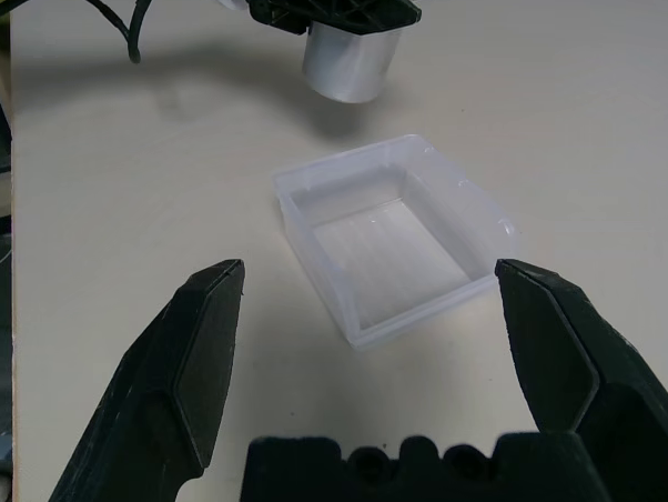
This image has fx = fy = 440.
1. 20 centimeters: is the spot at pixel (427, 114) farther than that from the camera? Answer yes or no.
Yes
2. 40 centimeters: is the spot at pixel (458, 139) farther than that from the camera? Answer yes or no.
No
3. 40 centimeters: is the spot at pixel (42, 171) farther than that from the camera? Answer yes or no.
No
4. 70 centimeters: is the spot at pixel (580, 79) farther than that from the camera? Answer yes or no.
No
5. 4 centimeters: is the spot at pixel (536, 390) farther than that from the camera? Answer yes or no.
Yes
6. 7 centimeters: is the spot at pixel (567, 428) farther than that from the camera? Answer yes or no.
Yes
